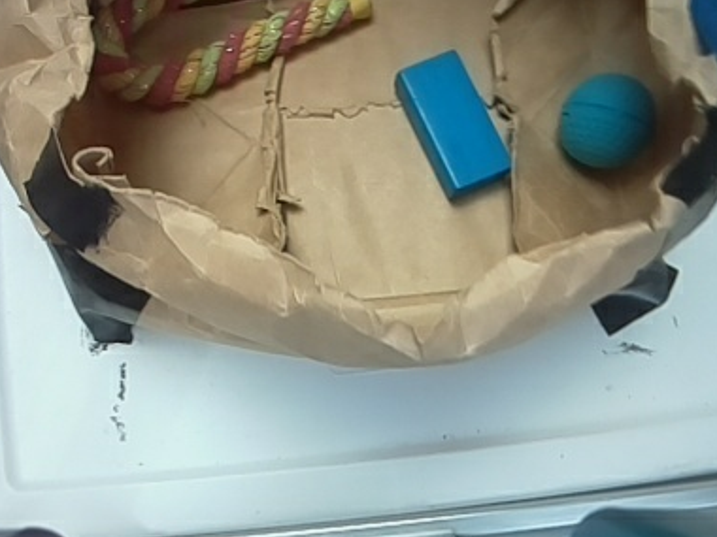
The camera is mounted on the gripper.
Input: Suppose the image is rotated so its left edge becomes the top edge. Would the blue block at pixel (x=451, y=121) be above or below the teal ball? Return JSON.
Output: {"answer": "above"}
Input: If this image were projected onto a thin screen and watched from behind the screen, would the teal ball appear to the right or left of the blue block at pixel (x=451, y=121)? Return JSON.
Output: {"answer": "left"}
